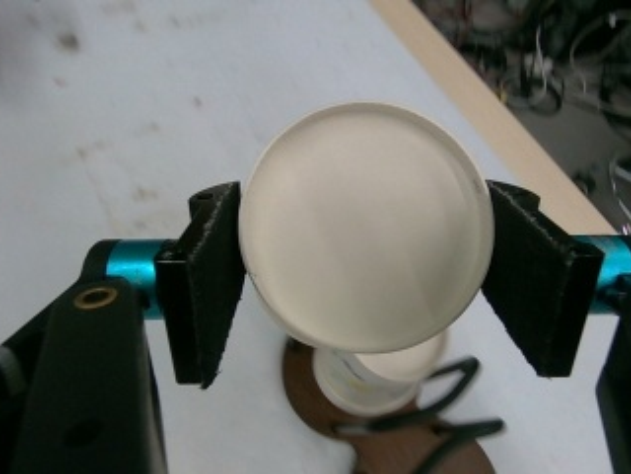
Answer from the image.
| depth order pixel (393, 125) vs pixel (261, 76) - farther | pixel (261, 76) |
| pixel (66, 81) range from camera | 43.1 centimeters |
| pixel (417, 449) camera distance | 30.0 centimeters |
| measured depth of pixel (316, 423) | 30.0 centimeters |
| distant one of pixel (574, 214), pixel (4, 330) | pixel (574, 214) |
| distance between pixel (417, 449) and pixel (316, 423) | 7.4 centimeters |
